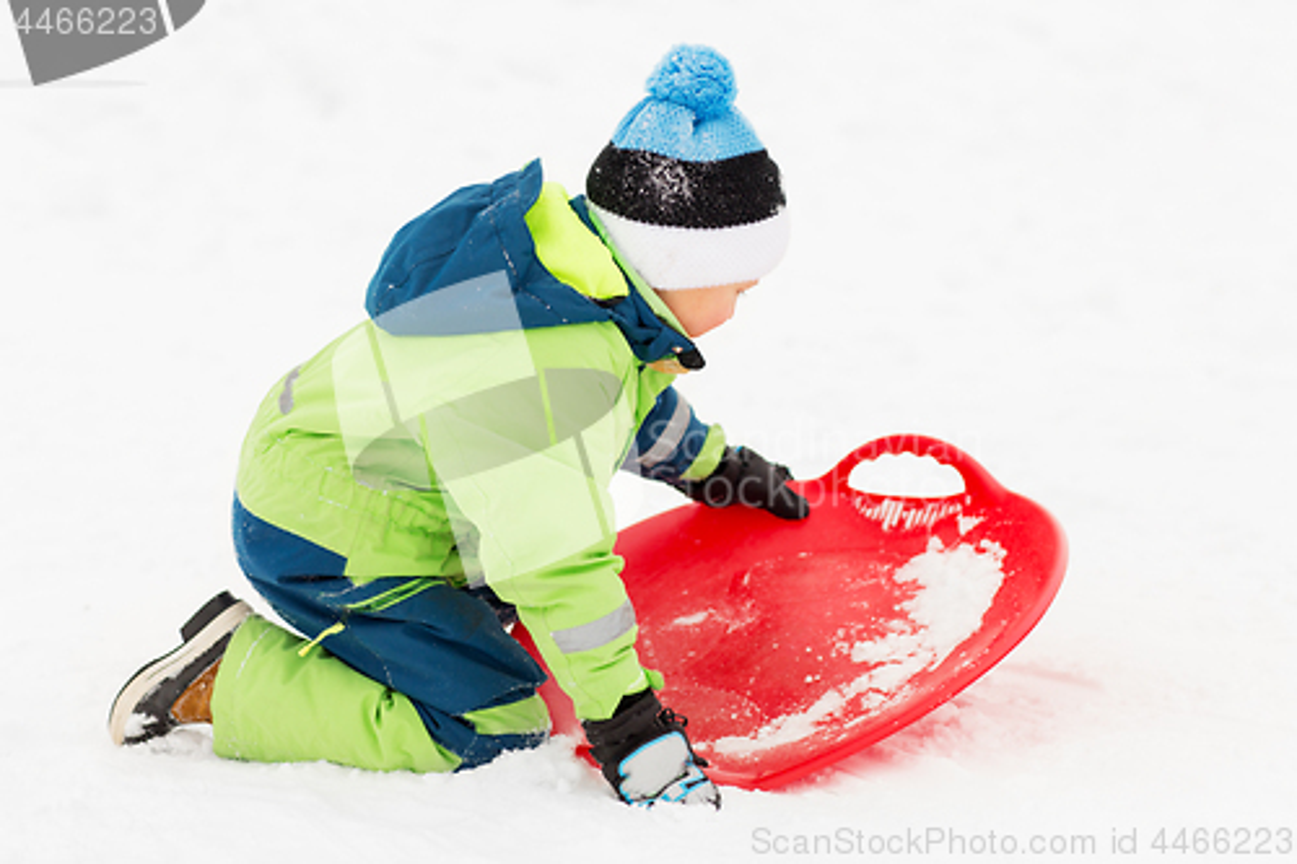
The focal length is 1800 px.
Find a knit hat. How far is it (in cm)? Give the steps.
Position in the image: (691, 180)
Edges: (670, 53), (706, 286)
Size in the image = √((706 − 670)² + (286 − 53)²) = 236 px
Physical size ≈ 23.8 cm
Depth = focal length × physical size / size in the image = 1800 × 23.8 / 236 = 181.5 cm
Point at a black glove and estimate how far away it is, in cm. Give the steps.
Position in the image: (649, 756)
Edges: (608, 720), (717, 808)
Size in the image = √((717 − 608)² + (808 − 720)²) = 140 px
Physical size ≈ 13.8 cm
Depth = focal length × physical size / size in the image = 1800 × 13.8 / 140 = 177.4 cm
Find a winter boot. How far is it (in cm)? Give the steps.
Position in the image: (177, 678)
Edges: (123, 743), (239, 600)
Size in the image = √((239 − 123)² + (743 − 600)²) = 184 px
Physical size ≈ 19.8 cm
Depth = focal length × physical size / size in the image = 1800 × 19.8 / 184 = 193.7 cm
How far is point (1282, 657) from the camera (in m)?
2.15
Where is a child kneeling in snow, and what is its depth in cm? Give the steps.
Position in the image: (488, 468)
Edges: (297, 758), (732, 79)
Size in the image = √((732 − 297)² + (758 − 79)²) = 806 px
Physical size ≈ 82.5 cm
Depth = focal length × physical size / size in the image = 1800 × 82.5 / 806 = 184.2 cm
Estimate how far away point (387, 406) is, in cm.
182.4
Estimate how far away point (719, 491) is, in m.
2.39
